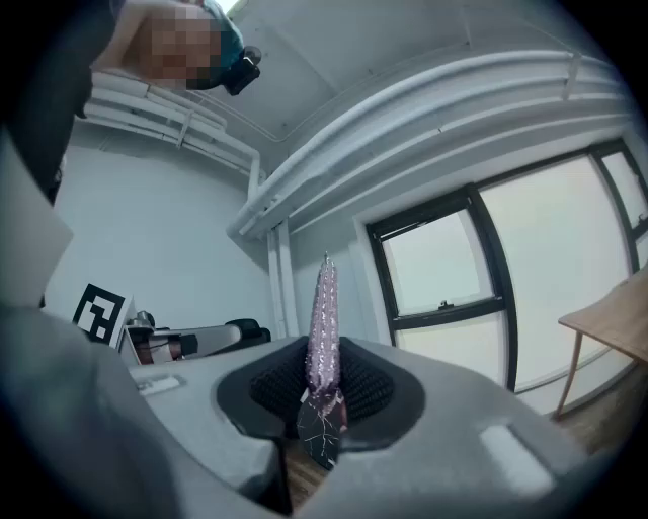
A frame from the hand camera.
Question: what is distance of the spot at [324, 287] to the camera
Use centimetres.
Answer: I'd say 12.2 cm.

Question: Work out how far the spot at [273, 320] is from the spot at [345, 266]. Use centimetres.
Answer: Estimated: 99.5 cm.

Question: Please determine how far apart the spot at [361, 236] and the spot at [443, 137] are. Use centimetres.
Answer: Around 94.3 cm, point to point.

